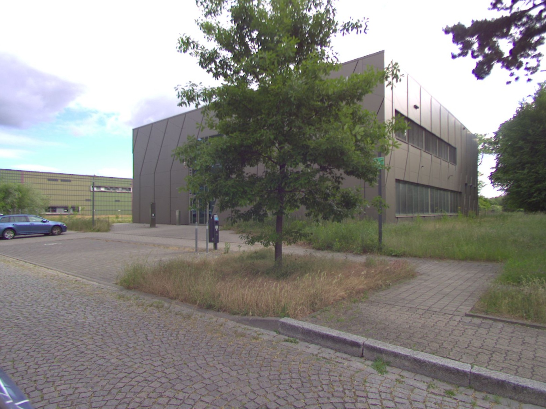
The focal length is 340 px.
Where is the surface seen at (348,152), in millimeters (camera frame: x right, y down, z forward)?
(1312, -882, 5911)

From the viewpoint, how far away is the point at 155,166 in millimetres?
33282

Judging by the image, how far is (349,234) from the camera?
12.6 meters

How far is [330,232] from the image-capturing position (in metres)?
13.4

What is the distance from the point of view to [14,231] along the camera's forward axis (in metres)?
20.6

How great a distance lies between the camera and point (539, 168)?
130ft

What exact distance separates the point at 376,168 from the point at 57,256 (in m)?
11.9

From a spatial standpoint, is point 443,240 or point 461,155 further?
point 461,155

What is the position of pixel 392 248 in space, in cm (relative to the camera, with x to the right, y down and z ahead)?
(385, 137, 1106)

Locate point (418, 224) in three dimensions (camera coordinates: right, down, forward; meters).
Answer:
(7.48, 0.98, 17.75)

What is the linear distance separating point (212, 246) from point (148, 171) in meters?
22.7

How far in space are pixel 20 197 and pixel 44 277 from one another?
64.0m

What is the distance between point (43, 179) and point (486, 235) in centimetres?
8689

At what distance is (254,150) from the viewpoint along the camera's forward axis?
799 cm

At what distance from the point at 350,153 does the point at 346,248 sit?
686cm

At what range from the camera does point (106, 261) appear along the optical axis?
10991 mm

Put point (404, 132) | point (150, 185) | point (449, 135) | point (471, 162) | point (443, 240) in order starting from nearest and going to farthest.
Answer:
point (404, 132) < point (443, 240) < point (449, 135) < point (150, 185) < point (471, 162)

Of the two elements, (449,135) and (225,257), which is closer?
(225,257)

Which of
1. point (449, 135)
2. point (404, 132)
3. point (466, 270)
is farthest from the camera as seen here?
point (449, 135)

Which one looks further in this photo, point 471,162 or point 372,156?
point 471,162

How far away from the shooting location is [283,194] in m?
7.54

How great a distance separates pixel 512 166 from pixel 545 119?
20.0 feet

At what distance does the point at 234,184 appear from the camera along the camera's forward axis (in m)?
6.64
